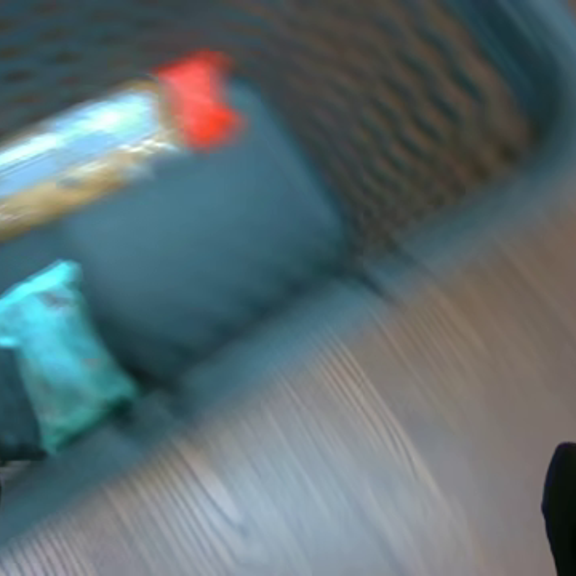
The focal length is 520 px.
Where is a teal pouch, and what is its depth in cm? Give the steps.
Pixel: (34, 322)
Edges: (16, 285), (99, 418)
Size in the image = sqrt((99 - 16)^2 + (418 - 285)^2) = 157 px
Physical size: about 12.3 cm
Distance from the camera = focal length * physical size / size in the image = 520 * 12.3 / 157 = 40.7 cm
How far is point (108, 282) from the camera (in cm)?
43.4
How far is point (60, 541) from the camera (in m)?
0.41
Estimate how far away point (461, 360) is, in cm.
50.4
